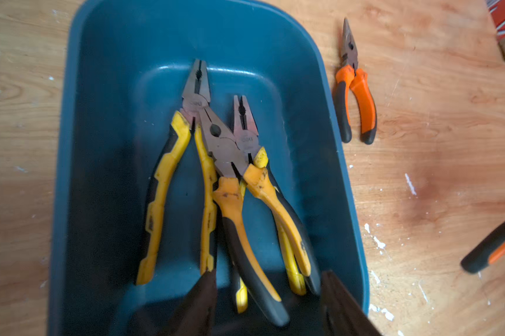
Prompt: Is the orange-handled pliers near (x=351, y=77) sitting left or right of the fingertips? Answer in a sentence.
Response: With the gripper as reference, the orange-handled pliers near (x=351, y=77) sits to the right.

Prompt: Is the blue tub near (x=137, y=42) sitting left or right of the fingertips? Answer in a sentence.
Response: With the gripper as reference, the blue tub near (x=137, y=42) sits to the left.

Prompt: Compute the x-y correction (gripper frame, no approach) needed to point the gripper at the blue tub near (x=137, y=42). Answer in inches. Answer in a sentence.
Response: The sideways and vertical offset from the gripper's axis to the blue tub near (x=137, y=42) is 3.8 in to the left and 4.0 in up.

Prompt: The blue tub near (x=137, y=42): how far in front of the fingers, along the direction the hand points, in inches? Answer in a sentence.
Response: The fingertips would come level with the blue tub near (x=137, y=42) after a forward move of 4.4 in.

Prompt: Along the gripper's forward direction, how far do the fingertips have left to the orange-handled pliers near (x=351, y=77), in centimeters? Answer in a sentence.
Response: Looking down the gripper's axis, the fingertips are behind the orange-handled pliers near (x=351, y=77) by 19.2 cm.

